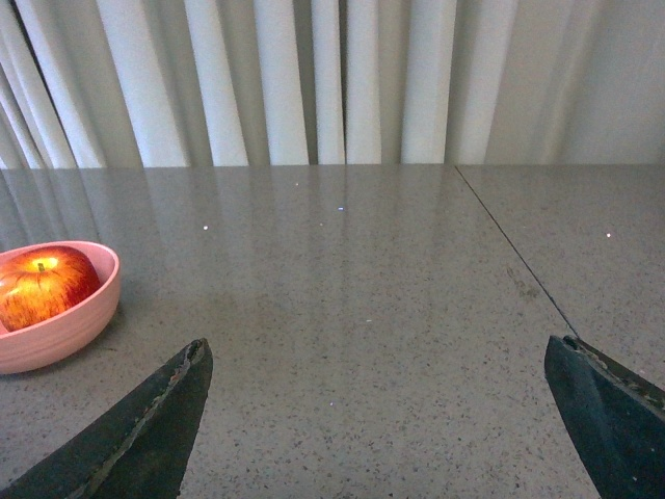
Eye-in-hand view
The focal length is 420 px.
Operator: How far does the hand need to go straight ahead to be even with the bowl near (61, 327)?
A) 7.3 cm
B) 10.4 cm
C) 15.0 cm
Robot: C
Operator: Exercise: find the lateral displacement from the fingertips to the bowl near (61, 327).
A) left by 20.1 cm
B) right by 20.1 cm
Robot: A
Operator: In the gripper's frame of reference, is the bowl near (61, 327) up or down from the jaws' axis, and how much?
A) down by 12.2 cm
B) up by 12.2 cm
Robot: A
